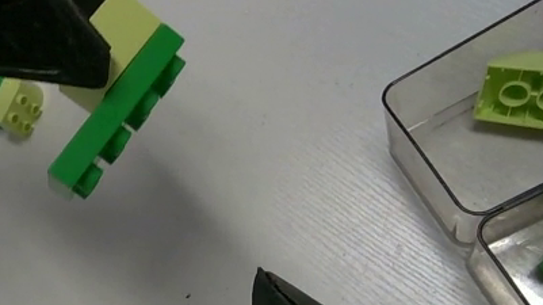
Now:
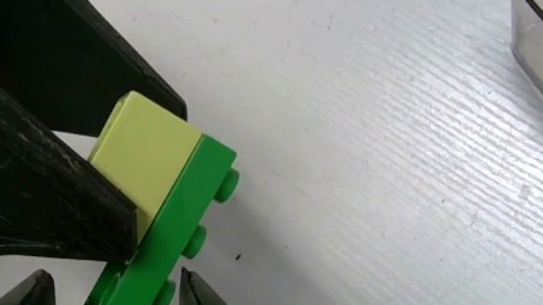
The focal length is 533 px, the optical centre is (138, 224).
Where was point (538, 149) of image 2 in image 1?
[407, 219]
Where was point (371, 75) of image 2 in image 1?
[293, 160]
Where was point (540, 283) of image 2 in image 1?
out of view
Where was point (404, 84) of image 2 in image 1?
[316, 168]
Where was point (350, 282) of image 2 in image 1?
out of view
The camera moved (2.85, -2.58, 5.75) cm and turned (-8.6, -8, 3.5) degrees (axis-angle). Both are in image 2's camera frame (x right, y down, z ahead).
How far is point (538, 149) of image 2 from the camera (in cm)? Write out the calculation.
Same point in image 1: (407, 219)
Lens distortion: too large to triangulate
Depth ≈ 20.9 cm
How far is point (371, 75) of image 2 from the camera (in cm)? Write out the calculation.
Same point in image 1: (293, 160)
Lens distortion: small
With the camera's turn undone = (293, 160) rotated by (8.6, 8, -3.5) degrees = (377, 58)
Disparity in y = 58 − 75 = -17 px
Pixels from centre = 58 − 224 = -166 px
Depth = (focal length × move down − pixels from centre × move ahead) / disparity = (533 × (-2.58) − (-166) × 5.75) / (-17) = (-1375.14 − (-954.5)) / (-17) = -420.64 / (-17) = 24.7 cm
